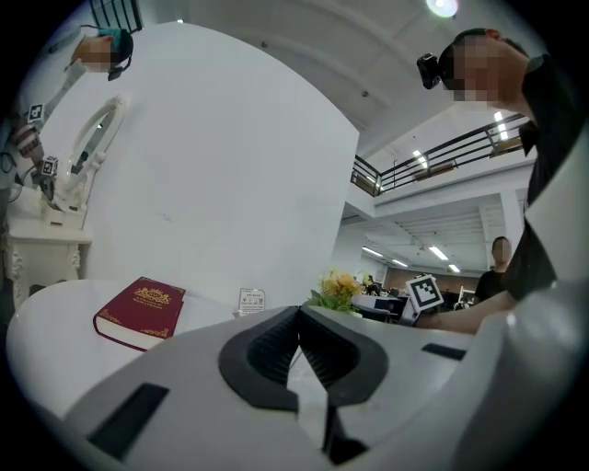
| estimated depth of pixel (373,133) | 13 feet. |
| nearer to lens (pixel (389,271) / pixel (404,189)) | Pixel (404,189). |
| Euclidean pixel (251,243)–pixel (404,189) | 10 feet. |
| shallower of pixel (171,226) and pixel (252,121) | Pixel (171,226). |
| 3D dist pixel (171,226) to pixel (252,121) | 2 feet. |
